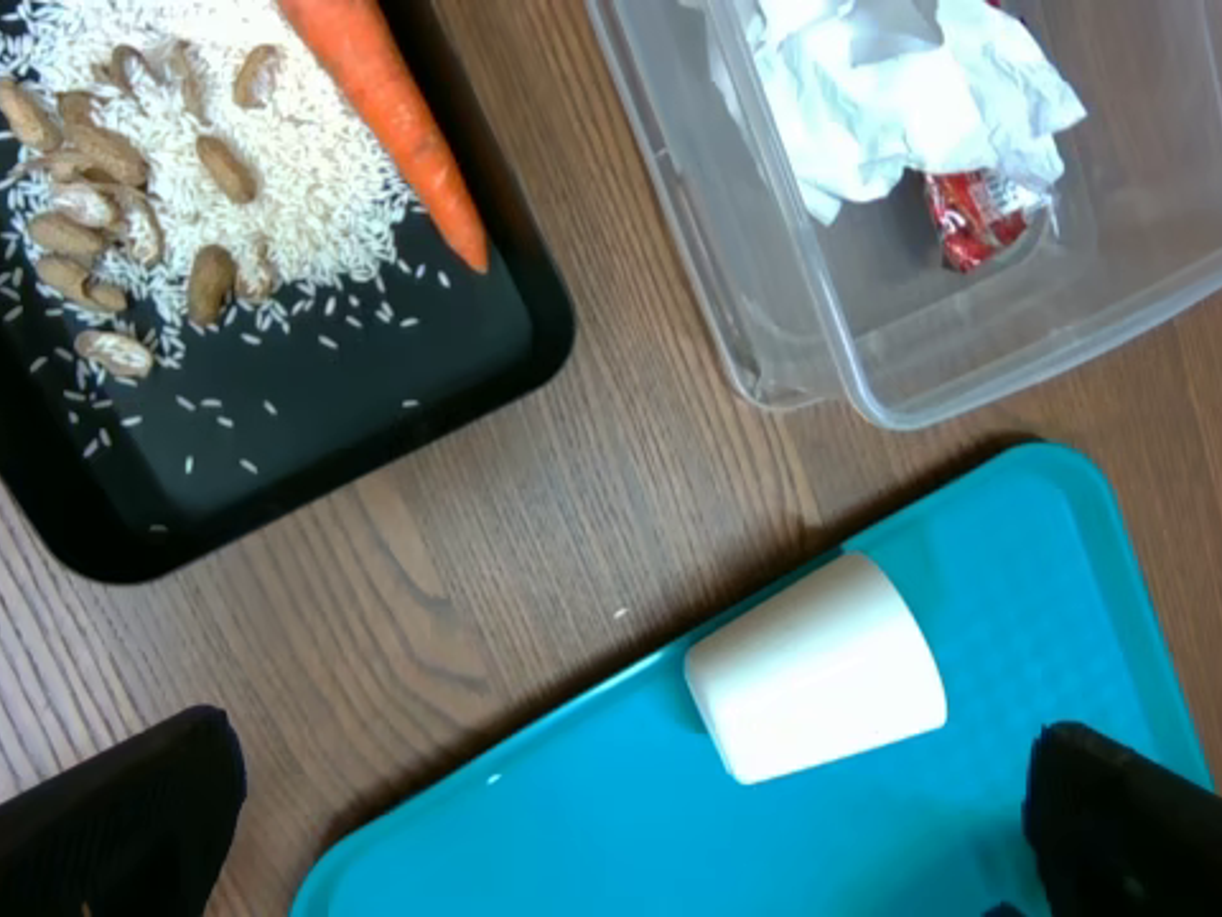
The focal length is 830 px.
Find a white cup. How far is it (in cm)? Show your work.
Position in the image: (813, 676)
Endpoints: (707, 727), (917, 629)
Size in pixels = √((917 - 707)² + (727 - 629)²) = 232 px
Physical size ≈ 9.0 cm
Depth = focal length · physical size / size in pixels = 830 · 9.0 / 232 = 32.2 cm
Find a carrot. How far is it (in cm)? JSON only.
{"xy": [370, 49], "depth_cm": 27.3}
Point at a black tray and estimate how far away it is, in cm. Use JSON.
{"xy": [375, 396], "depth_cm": 31.7}
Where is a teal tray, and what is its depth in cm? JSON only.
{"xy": [596, 818], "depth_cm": 36.0}
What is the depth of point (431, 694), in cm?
33.8
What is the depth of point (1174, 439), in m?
0.42
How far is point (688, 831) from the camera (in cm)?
37.2
